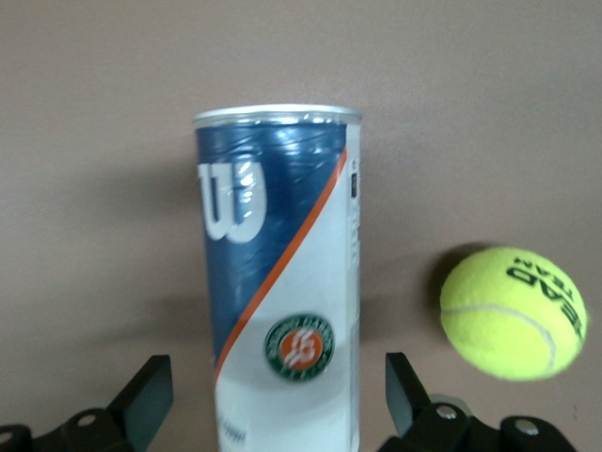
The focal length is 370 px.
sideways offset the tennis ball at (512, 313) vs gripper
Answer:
right 10.5 centimeters
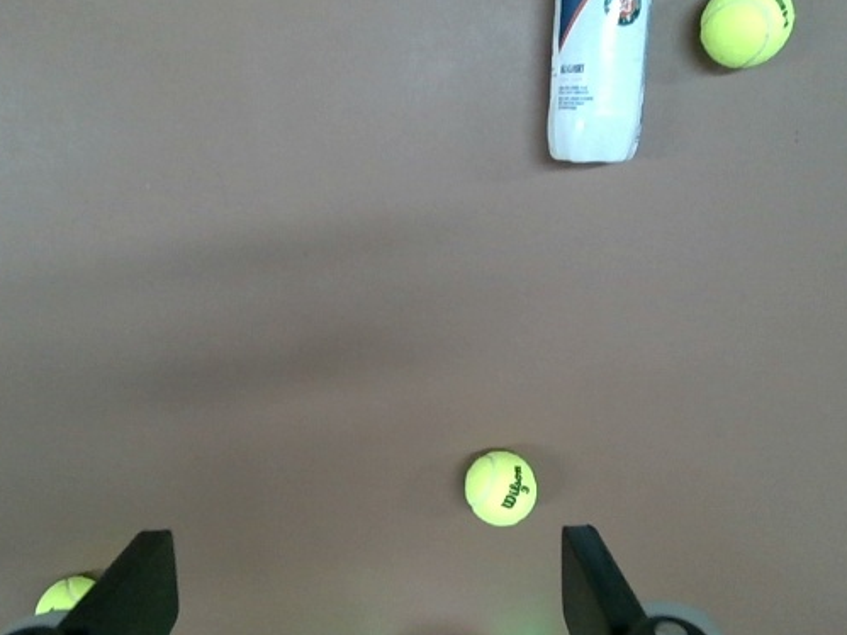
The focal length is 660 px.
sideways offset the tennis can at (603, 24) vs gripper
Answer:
right 15.6 centimeters
